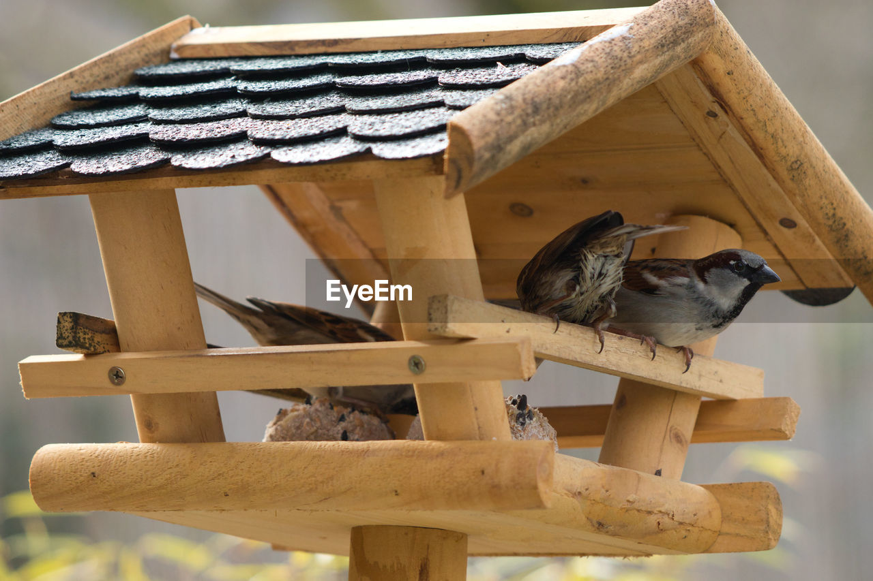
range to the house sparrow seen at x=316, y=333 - 77.9cm.
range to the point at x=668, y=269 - 74.9cm.
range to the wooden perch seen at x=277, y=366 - 60.5cm.
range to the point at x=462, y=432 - 61.7cm.
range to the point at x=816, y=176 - 71.7cm.
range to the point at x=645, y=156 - 75.6cm.
